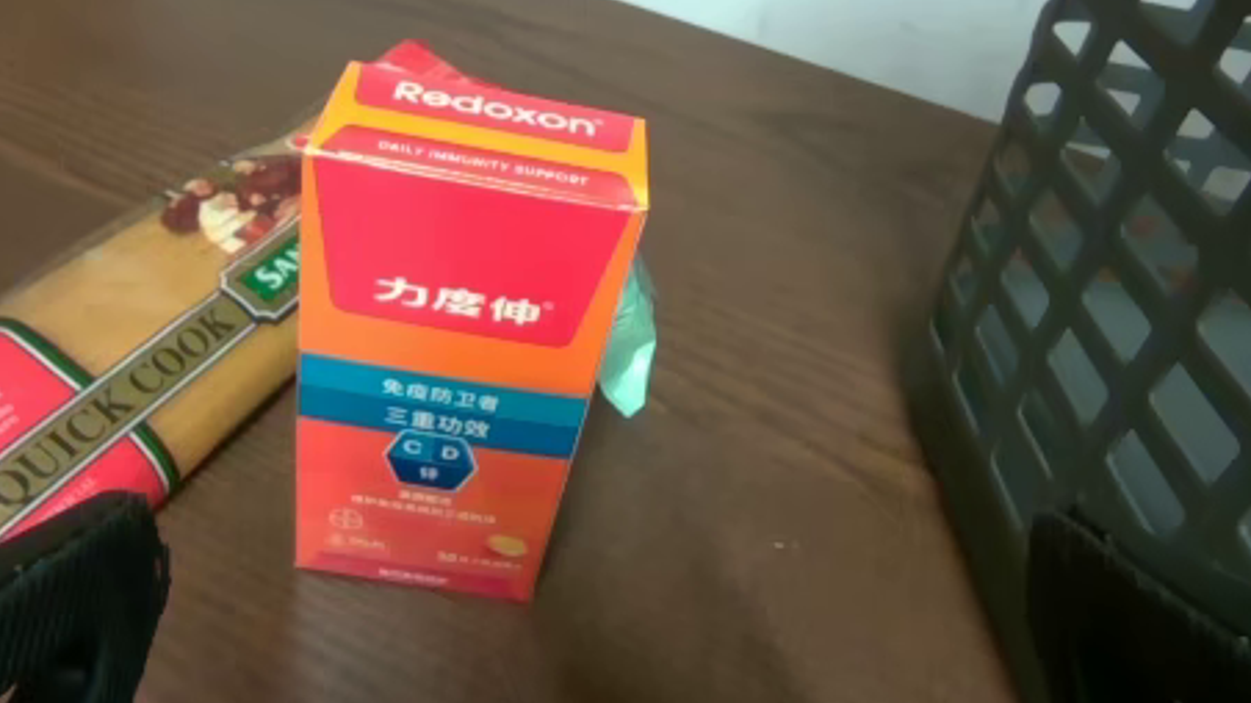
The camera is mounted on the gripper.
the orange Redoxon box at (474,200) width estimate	6.5 cm
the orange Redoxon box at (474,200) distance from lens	17.7 cm
